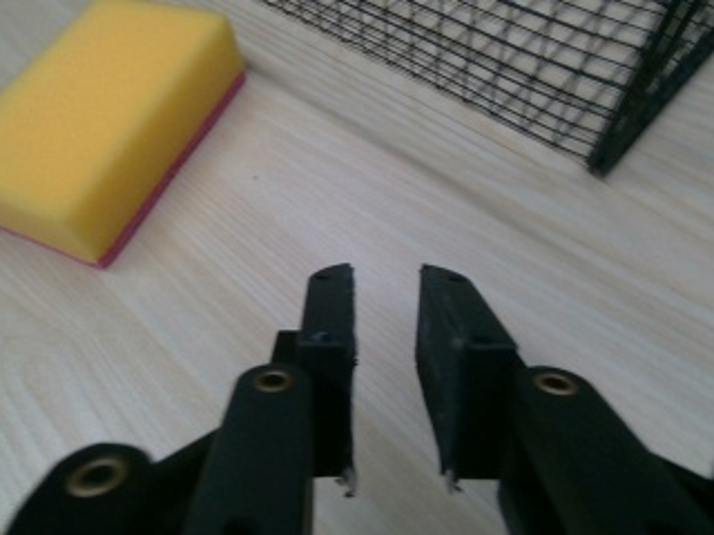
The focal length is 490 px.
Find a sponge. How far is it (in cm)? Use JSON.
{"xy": [59, 166], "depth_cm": 16.5}
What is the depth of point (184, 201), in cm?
19.0
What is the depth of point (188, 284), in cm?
17.1
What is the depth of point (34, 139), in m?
0.17
